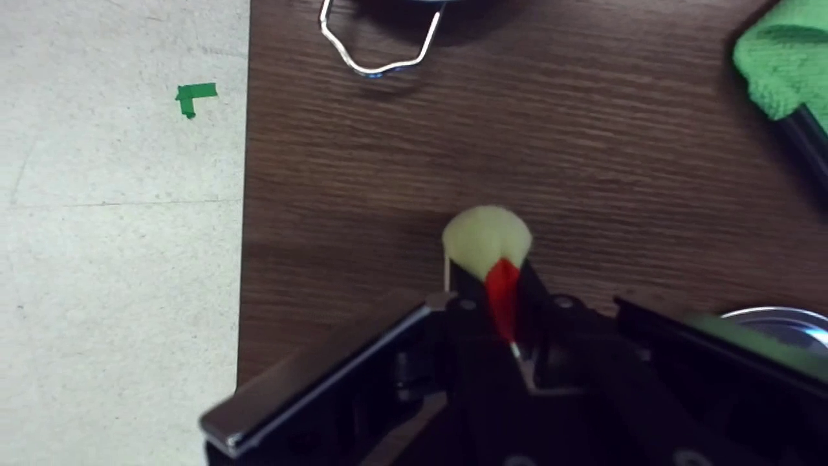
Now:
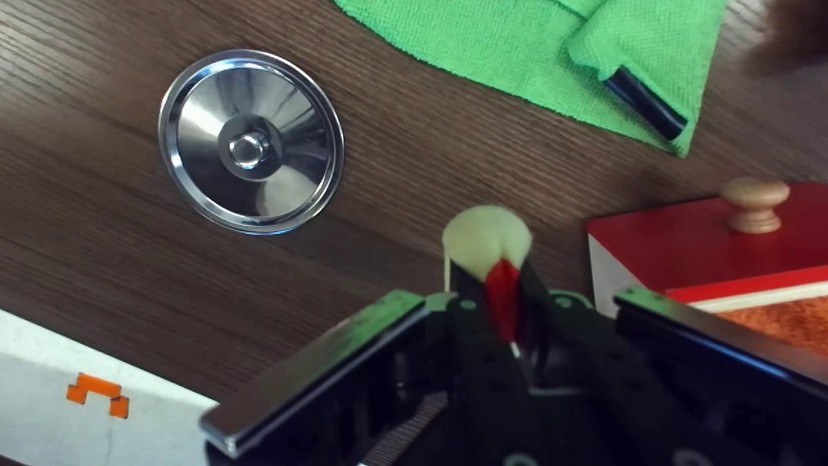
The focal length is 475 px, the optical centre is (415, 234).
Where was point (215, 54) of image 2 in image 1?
hidden
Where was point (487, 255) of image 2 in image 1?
moved
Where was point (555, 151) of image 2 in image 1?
out of view
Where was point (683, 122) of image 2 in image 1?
out of view
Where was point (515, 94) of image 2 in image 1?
out of view
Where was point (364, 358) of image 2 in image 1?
on the gripper
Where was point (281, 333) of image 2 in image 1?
out of view
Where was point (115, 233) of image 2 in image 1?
out of view
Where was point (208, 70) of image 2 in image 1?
hidden
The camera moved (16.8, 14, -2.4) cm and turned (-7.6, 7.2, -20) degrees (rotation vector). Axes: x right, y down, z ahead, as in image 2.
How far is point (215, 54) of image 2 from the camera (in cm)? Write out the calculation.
In image 1: hidden, so can't triangulate
Depth ≈ 23.9 cm
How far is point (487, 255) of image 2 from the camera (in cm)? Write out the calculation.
In image 1: it moved, so can't triangulate
Depth ≈ 15.5 cm
